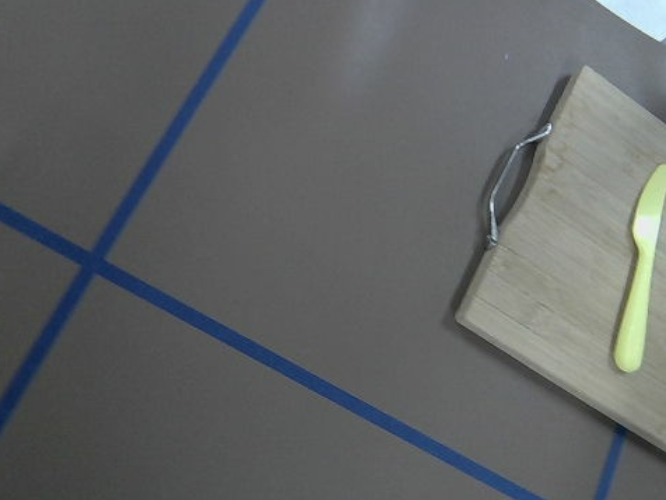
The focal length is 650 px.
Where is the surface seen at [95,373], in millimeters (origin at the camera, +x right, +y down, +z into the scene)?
(-150, 78, 415)

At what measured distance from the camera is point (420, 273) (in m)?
0.481

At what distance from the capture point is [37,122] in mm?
428

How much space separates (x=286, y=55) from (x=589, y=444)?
372 mm

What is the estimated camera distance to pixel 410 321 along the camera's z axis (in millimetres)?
473

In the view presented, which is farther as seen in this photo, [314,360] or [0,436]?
[314,360]

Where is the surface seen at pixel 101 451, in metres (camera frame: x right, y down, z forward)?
(-0.144, 0.125, 0.409)

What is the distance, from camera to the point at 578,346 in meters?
0.488

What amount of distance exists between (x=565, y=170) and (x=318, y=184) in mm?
197

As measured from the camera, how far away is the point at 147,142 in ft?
1.457

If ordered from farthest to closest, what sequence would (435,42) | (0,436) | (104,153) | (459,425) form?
(435,42), (459,425), (104,153), (0,436)

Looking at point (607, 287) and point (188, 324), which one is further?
point (607, 287)

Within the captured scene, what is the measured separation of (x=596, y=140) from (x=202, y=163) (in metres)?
0.311

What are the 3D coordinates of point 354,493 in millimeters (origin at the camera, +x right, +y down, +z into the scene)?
(15, 165, 445)

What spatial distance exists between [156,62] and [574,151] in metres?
0.325

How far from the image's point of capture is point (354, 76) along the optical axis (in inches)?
19.32

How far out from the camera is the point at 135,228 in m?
0.434

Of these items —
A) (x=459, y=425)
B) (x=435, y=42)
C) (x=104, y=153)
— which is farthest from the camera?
(x=435, y=42)

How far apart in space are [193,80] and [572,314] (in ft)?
1.075

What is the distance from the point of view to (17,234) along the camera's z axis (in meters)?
0.415

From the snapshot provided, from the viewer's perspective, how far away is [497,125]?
1.693 feet

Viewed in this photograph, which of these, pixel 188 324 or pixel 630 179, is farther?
pixel 630 179

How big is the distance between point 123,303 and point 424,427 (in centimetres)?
22.4
